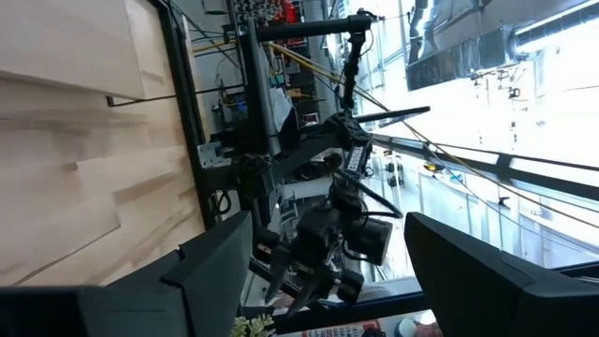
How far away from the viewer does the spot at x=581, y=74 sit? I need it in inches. 83.8
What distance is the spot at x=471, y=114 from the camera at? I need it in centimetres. 311.2
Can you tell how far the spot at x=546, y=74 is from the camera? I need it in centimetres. 240.2
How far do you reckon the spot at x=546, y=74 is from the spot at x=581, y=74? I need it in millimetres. 288
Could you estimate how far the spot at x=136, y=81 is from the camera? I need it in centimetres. 38.6
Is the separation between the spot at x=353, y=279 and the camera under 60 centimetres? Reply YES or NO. YES
